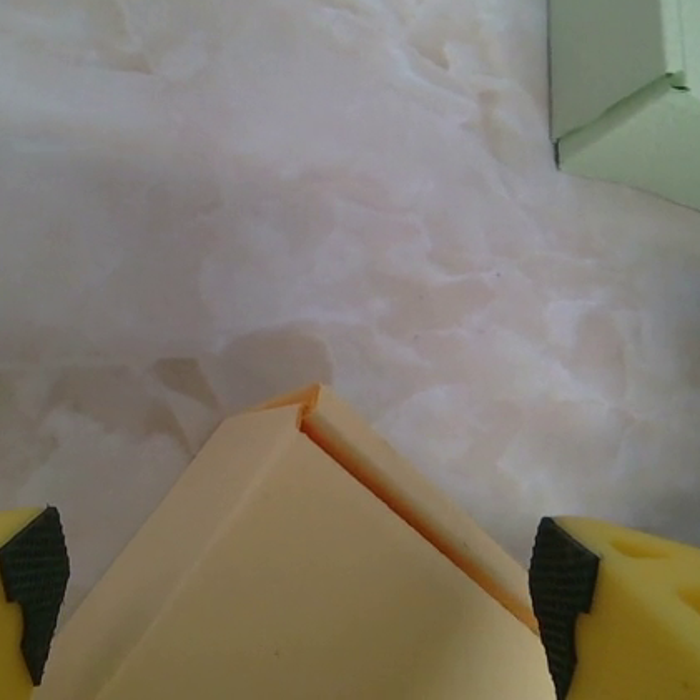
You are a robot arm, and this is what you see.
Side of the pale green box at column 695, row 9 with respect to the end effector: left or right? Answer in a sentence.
Relative to my fingers, the pale green box at column 695, row 9 is on my right.

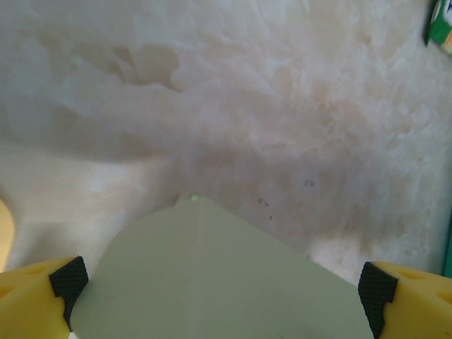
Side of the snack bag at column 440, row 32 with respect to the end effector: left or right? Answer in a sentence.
Relative to my fingers, the snack bag at column 440, row 32 is on my right.

